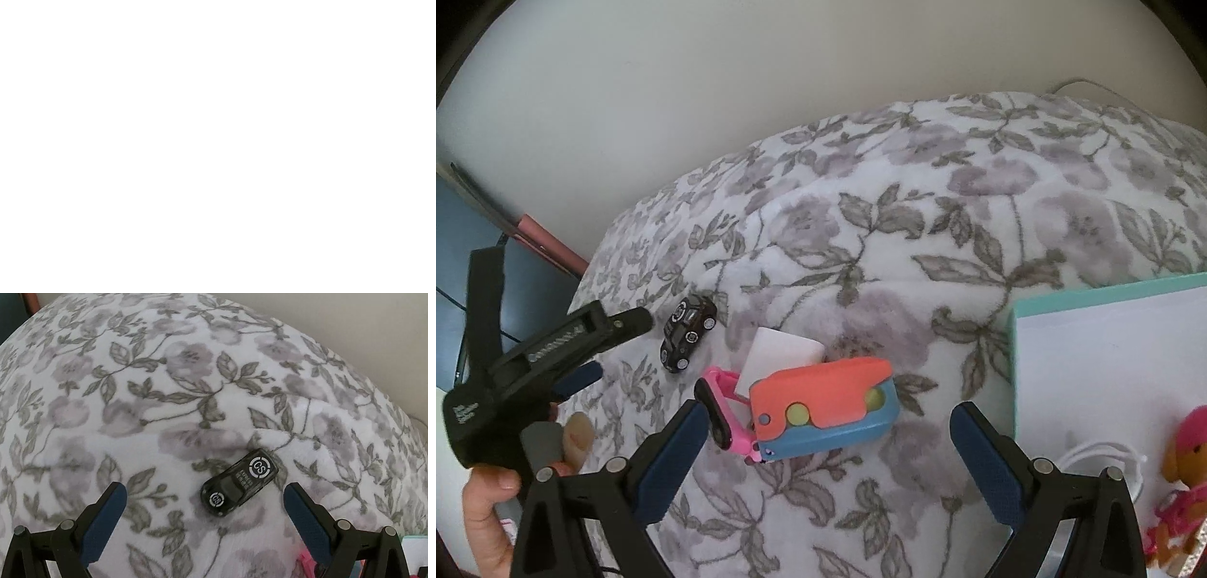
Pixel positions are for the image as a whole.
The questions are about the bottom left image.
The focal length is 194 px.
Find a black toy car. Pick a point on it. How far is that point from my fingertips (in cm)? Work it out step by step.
Where the fingertips would meet: pixel (203, 480), depth: about 13.1 cm
Black toy car: pixel (239, 482), depth: about 14.6 cm
Forward = object depth - fingertip depth = 14.6 - 13.1 = 1.5 cm
Right of the fingertips: about 2.8 cm
Down from the fingertips: about 0.7 cm
Distance = sqrt(forward^2 + right^2 + down^2) = sqrt(1.5^2 + 2.8^2 + 0.7^2) = 3.3 cm
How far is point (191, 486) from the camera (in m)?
0.166
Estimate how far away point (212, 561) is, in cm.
13.8
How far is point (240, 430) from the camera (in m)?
0.179
